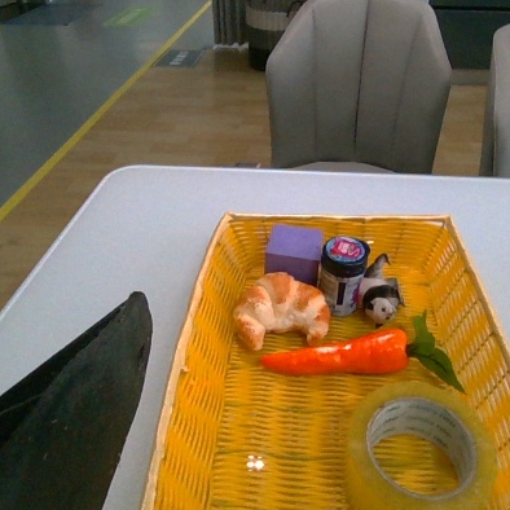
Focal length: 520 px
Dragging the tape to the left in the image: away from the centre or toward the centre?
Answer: toward the centre
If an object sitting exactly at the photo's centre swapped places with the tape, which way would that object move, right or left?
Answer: right
